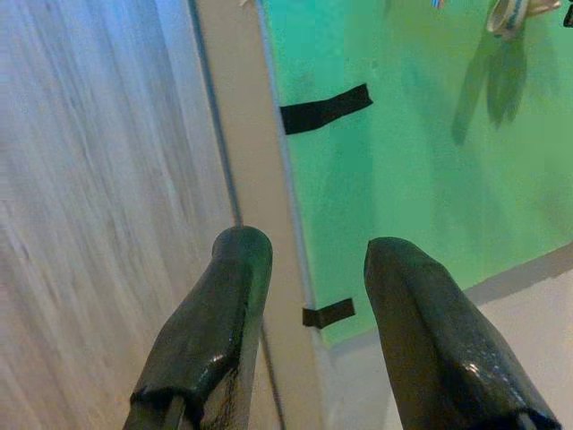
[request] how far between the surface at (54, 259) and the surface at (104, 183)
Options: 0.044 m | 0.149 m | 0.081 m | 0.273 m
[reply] 0.081 m
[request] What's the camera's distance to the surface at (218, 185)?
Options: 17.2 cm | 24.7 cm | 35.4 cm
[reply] 35.4 cm
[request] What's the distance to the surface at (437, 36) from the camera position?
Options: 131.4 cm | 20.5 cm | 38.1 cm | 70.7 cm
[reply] 20.5 cm
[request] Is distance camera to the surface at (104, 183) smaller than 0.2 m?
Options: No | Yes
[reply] No
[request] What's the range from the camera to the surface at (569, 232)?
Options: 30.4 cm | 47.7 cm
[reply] 30.4 cm
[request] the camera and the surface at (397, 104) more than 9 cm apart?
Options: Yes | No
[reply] Yes
